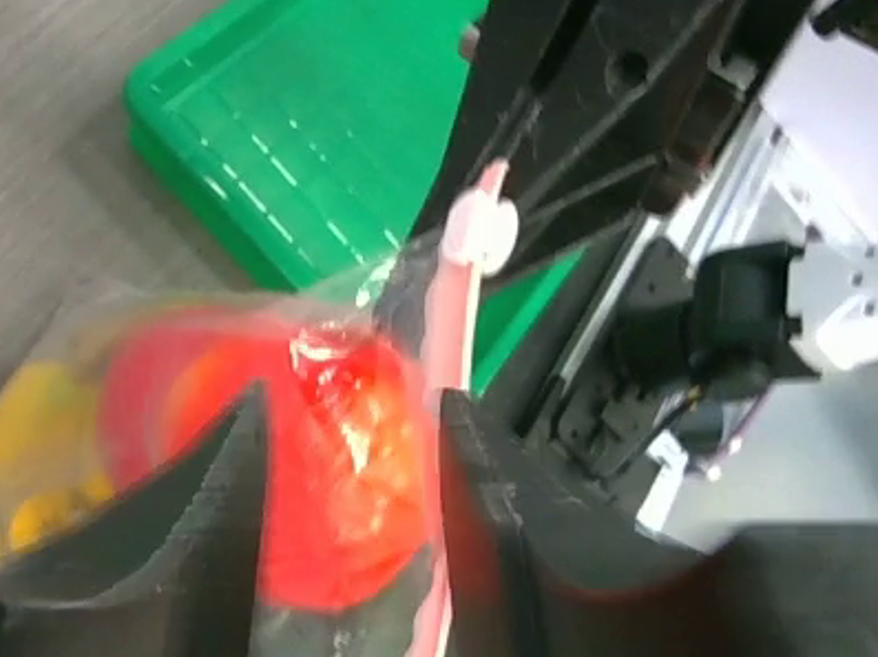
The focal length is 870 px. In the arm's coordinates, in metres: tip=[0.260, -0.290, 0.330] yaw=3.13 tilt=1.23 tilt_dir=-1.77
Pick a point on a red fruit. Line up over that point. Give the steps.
Red fruit: at (346, 498)
Spot straight below the gripper: (53, 508)
Offset right in the image ~ 0.023 m
Offset up in the image ~ -0.013 m
Image right, in the arm's axes = (cos(yaw), sin(yaw)) = (cos(3.13), sin(3.13)) = (-1.000, 0.012)
Image up, in the arm's axes = (-sin(yaw), cos(yaw)) = (-0.012, -1.000)
Move = offset right * image right + offset up * image up = 0.023 * (-1.000, 0.012) + (-0.013) * (-0.012, -1.000) = (-0.023, 0.013) m
New position = tip + move = (0.260, -0.290) + (-0.023, 0.013) = (0.237, -0.277) m
Distance to move = sqrt((-0.023)**2 + 0.013**2) = 0.026 m
Lined up to begin with (within 0.02 m)? 0.026 >= 0.02, so no
